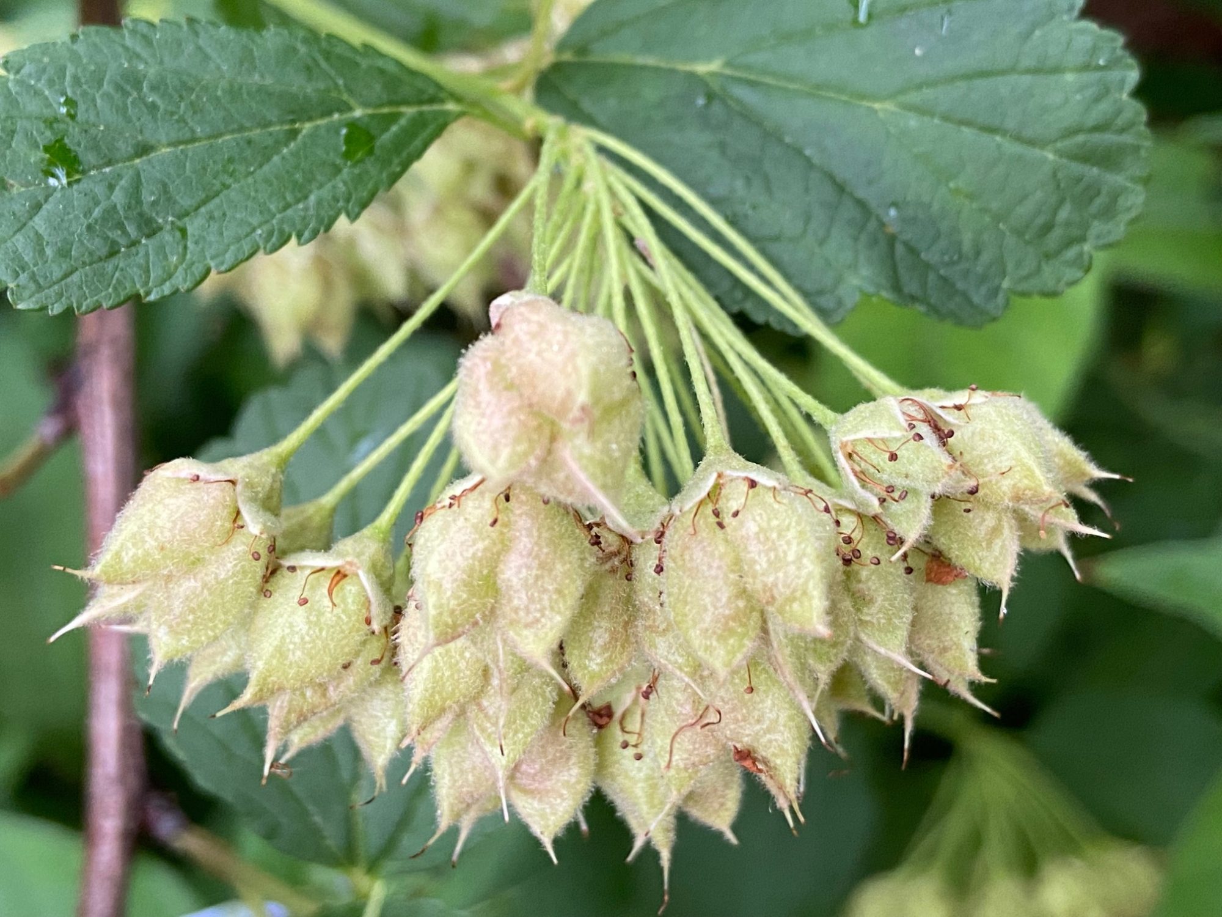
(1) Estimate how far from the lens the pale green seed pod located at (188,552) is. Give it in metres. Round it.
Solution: about 0.07 meters
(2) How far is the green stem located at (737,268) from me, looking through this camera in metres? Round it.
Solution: about 0.08 meters
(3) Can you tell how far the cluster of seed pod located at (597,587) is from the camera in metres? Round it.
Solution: about 0.07 meters
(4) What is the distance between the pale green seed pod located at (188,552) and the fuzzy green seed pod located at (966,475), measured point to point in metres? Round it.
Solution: about 0.04 meters
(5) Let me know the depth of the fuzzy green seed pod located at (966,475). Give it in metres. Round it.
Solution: about 0.07 meters
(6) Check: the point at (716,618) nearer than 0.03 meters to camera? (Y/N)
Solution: N
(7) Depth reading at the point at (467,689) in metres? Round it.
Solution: about 0.07 meters
